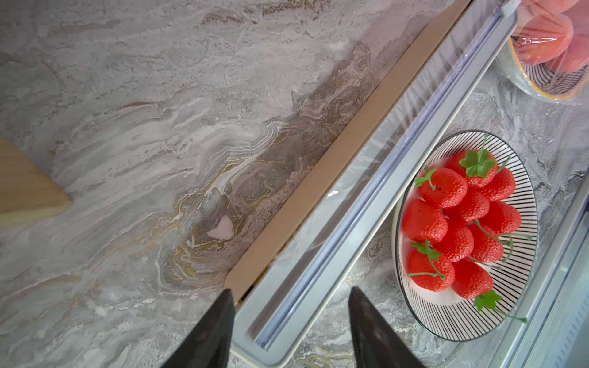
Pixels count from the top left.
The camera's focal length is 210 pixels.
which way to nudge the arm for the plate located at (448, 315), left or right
right
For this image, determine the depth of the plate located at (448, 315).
22.5 cm
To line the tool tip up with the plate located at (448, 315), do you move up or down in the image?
down
